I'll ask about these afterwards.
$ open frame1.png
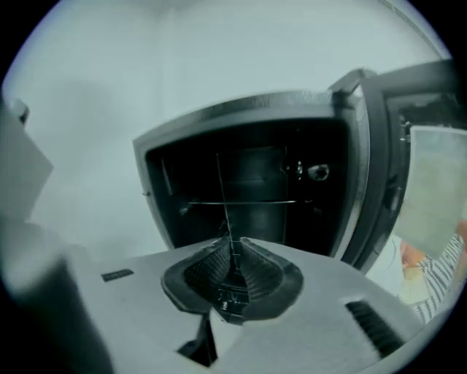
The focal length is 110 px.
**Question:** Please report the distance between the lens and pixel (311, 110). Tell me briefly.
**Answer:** Depth: 10.7 cm.

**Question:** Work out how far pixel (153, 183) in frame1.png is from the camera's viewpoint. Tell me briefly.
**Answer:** Its depth is about 18.9 cm.

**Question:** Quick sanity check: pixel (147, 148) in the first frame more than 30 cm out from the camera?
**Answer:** Nope.

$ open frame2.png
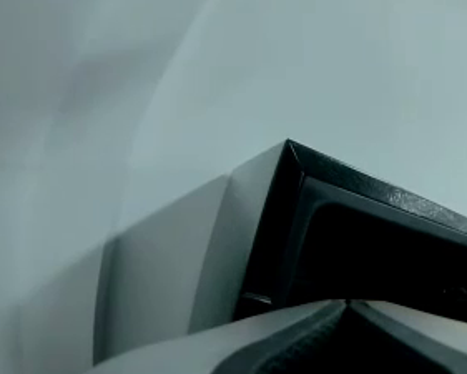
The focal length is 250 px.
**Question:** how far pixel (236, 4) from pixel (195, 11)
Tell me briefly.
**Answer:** Somewhere around 8.4 cm.

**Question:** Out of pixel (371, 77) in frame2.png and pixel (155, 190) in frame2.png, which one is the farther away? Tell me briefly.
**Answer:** My answer is pixel (371, 77) in frame2.png.

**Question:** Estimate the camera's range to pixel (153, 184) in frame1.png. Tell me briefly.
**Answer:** Around 18.9 cm.

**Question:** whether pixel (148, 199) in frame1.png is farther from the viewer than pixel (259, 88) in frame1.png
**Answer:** Nope.

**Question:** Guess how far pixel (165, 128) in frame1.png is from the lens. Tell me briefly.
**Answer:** It's roughly 15.7 cm from the lens.

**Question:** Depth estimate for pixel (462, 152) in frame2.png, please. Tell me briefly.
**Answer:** Estimated at 57.4 cm.

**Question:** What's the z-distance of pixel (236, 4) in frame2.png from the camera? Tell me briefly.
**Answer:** Maybe 44.4 cm.

